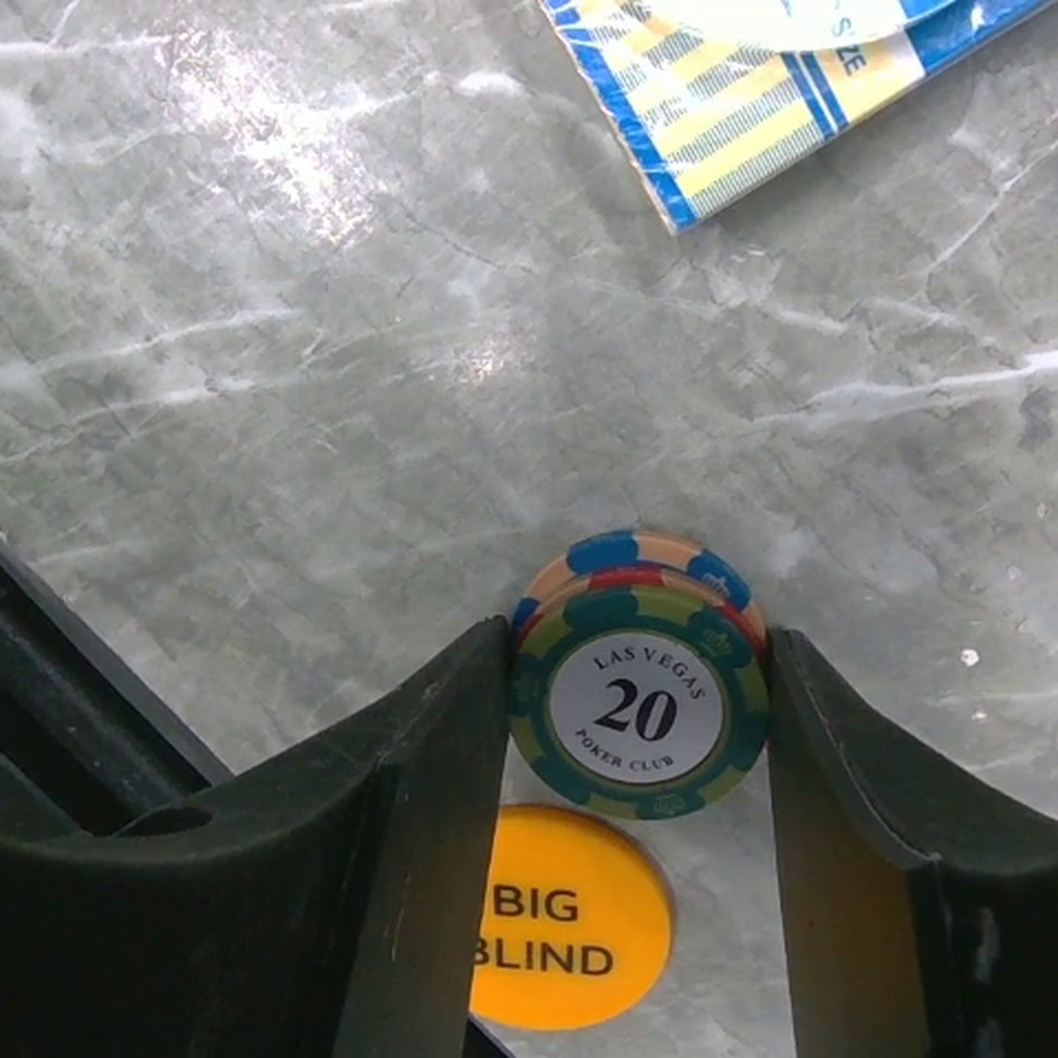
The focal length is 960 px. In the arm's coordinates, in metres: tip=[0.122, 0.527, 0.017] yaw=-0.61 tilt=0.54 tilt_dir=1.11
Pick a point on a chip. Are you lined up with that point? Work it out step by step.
Chip: at (666, 759)
Where the gripper would land: (640, 631)
Error right in the picture ≈ 0.011 m
Error up in the picture ≈ 0.016 m (measured parallel to the ground, though from here the point appears below the landing spot)
Picture right, in the arm's axes = (cos(yaw), sin(yaw)) = (cos(-0.61), sin(-0.61)) = (0.820, -0.573)
Picture up, in the arm's axes = (-sin(yaw), cos(yaw)) = (0.573, 0.820)
Move = error right × picture right + error up × picture up = 0.011 × (0.820, -0.573) + 0.016 × (0.573, 0.820) = (0.018, 0.007) m
Target = tip + move = (0.122, 0.527) + (0.018, 0.007) = (0.140, 0.534) m
Length of the move = √(0.018² + 0.007²) = 0.019 m
Lined up (within 0.02 m)? 0.019 < 0.02, so yes
